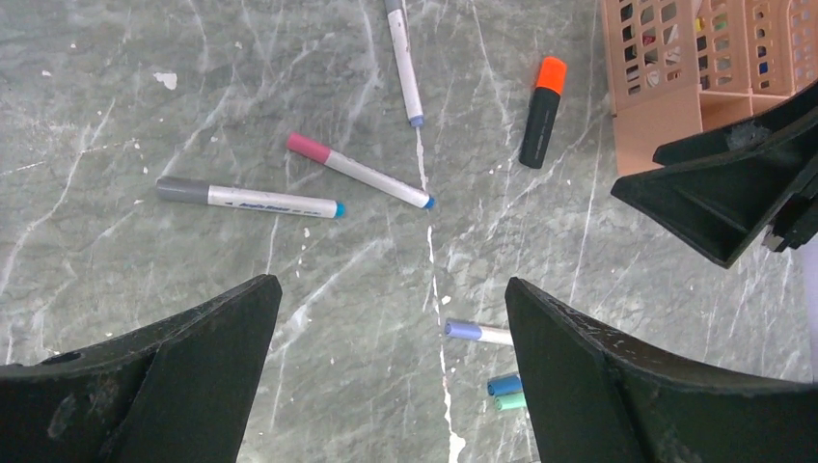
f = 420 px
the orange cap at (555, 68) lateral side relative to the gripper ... right
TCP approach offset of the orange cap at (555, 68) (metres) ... 0.290
